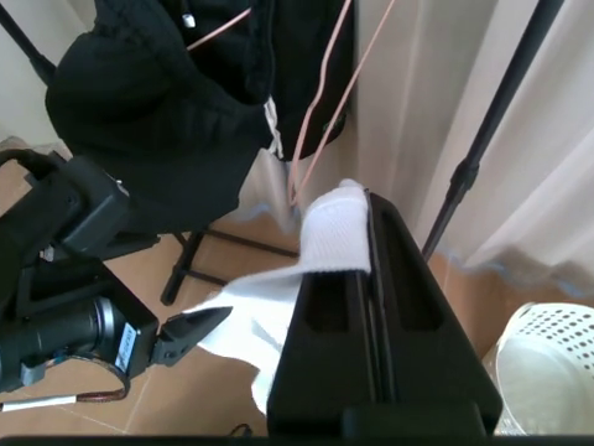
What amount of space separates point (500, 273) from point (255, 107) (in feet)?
3.800

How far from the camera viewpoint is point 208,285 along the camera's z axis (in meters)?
1.430

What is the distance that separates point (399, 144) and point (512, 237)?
1.487 feet

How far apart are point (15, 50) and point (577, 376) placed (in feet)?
5.989

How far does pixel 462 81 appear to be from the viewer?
2.204 feet

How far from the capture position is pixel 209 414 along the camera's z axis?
4.087ft

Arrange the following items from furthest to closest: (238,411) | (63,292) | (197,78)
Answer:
(238,411), (197,78), (63,292)

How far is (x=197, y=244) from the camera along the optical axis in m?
1.497

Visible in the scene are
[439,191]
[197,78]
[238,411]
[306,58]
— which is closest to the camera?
[197,78]

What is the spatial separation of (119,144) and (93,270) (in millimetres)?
257

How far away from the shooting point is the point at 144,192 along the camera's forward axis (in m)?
0.615

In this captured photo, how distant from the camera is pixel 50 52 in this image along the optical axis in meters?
1.076

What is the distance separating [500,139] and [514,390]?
777 millimetres

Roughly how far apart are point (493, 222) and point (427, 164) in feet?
0.948

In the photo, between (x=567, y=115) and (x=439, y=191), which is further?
(x=439, y=191)

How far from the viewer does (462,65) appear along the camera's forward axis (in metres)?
0.651

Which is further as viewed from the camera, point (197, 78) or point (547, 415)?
point (547, 415)

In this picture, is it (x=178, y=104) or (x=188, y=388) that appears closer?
(x=178, y=104)

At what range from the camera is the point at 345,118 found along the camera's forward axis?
0.874 metres

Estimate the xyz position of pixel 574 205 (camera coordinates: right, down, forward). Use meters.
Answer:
(0.651, -0.042, 0.893)

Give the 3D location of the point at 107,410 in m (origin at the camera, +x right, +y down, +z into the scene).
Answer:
(-0.574, 0.572, 1.269)

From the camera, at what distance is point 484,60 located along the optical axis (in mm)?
610

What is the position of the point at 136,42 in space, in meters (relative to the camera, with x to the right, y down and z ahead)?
(-0.167, -0.189, 0.437)
